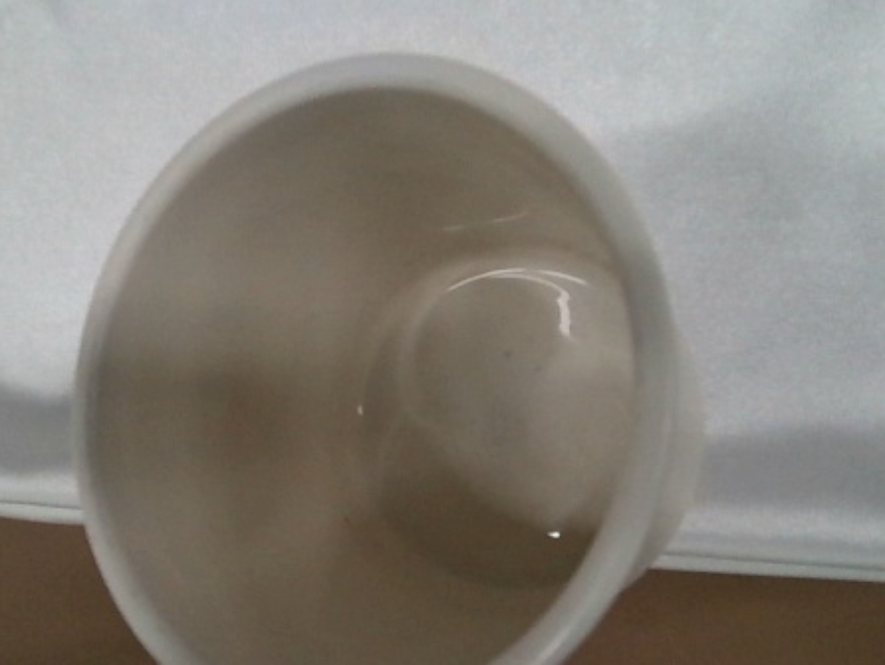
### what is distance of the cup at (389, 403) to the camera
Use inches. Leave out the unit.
7.3

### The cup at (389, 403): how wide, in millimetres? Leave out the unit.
92

